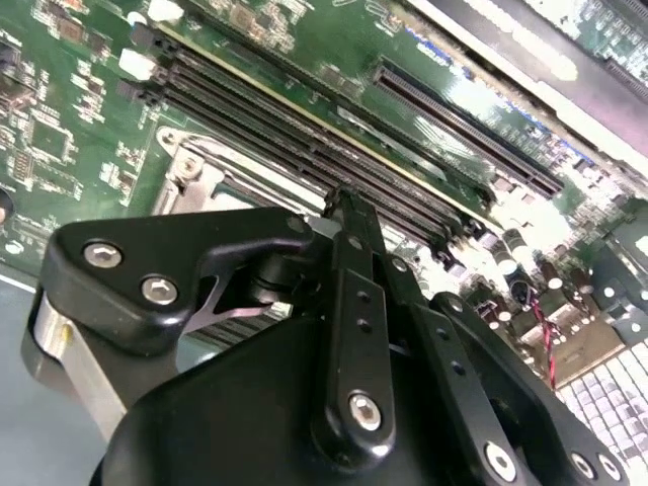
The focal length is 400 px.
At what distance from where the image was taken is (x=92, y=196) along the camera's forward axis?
189mm

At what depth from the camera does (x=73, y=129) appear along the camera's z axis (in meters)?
0.169

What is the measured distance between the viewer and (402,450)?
0.226 feet

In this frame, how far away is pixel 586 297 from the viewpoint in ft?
0.640

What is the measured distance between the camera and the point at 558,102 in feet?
0.276

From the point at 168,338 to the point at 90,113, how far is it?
0.441 feet

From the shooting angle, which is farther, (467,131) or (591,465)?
(467,131)

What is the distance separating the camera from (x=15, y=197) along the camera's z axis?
192 mm

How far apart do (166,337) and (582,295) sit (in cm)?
20.0

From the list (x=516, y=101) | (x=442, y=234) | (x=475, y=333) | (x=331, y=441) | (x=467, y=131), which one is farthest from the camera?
(x=442, y=234)

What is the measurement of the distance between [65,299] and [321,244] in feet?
0.218

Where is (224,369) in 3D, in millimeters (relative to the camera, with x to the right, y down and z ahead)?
(-17, 22, 69)

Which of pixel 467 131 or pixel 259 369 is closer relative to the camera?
pixel 259 369

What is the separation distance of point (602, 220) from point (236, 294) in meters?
0.168

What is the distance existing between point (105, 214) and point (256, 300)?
12.4cm

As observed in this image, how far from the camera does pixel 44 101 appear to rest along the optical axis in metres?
0.163

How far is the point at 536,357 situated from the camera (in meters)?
0.206

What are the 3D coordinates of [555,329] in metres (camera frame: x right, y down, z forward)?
(0.117, 0.045, 0.199)

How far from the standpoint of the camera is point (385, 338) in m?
0.084

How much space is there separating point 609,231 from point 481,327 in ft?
0.380

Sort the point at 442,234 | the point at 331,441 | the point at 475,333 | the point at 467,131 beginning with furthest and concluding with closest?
1. the point at 442,234
2. the point at 467,131
3. the point at 475,333
4. the point at 331,441

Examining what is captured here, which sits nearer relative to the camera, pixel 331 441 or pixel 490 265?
pixel 331 441

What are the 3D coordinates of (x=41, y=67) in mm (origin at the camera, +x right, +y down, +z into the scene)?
(-110, -68, 155)
